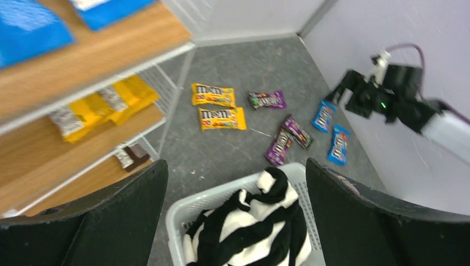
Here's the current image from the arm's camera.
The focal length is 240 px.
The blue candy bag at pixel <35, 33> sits 14.2 cm from the gripper's fingertips.
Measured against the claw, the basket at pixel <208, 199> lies left.
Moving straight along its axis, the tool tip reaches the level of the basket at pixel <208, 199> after 12.5 cm.
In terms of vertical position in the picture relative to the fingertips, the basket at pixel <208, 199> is further down.
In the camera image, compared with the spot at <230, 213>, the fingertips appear higher.
